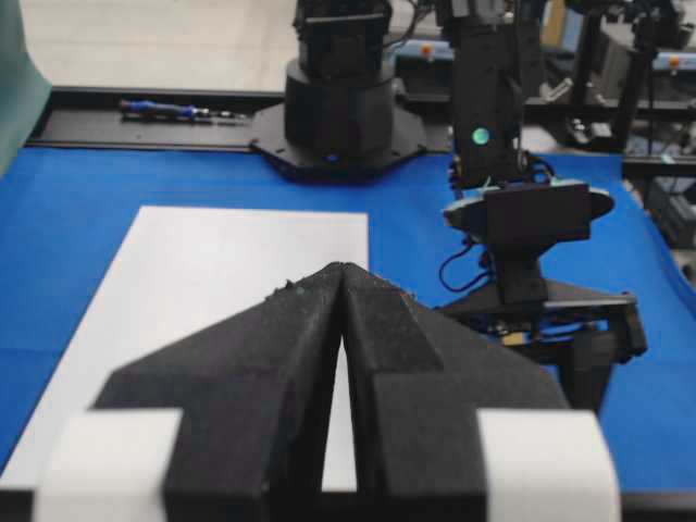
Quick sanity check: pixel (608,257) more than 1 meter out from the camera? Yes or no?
No
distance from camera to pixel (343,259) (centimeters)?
Looks like 62.1 centimeters.
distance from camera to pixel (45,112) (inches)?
Estimated at 34.6 inches.
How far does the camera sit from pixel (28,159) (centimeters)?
It's 76.8 centimeters away.
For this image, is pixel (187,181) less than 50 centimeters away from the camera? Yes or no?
No
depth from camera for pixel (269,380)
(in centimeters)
Close to 8.0 centimeters.
